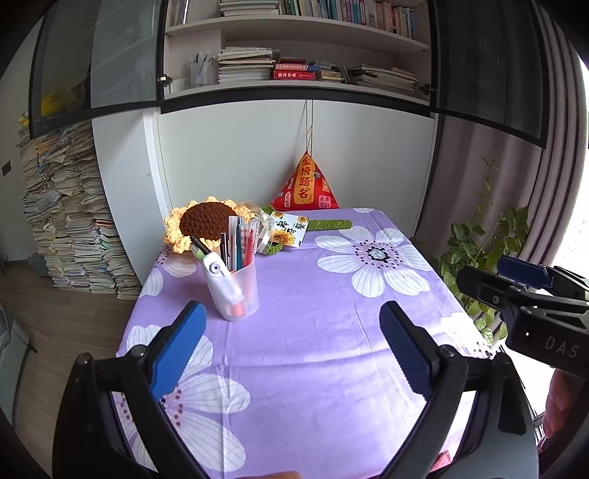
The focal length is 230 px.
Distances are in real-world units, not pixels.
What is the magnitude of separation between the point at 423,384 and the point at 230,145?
76.0 cm

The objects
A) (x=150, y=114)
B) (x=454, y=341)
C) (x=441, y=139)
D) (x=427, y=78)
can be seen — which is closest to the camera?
(x=454, y=341)

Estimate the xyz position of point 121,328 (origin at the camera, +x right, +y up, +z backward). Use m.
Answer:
(-0.837, -0.423, -0.783)

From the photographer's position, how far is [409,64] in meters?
0.705

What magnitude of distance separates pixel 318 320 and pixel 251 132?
0.604m

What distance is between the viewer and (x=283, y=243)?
0.447m

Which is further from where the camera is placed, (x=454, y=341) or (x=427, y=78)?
(x=427, y=78)

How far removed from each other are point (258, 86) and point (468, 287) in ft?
2.459

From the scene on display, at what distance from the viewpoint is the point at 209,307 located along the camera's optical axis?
33.6 centimetres

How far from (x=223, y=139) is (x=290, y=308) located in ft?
1.917

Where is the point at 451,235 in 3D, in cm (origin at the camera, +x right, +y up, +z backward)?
(66.6, 2.2, -79.9)

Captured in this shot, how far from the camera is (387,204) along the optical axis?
0.894 meters

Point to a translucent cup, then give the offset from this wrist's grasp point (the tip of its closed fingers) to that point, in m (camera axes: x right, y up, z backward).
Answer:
(237, 290), offset (-0.077, -0.032, -0.158)

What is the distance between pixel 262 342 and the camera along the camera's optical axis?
0.946 feet

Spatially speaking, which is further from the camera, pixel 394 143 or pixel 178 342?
pixel 394 143

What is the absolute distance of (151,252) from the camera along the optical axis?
77.0cm

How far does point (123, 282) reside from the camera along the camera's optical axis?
0.903m

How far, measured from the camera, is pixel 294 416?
201 millimetres

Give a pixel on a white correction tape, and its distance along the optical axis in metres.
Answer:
[220,276], 0.264 metres
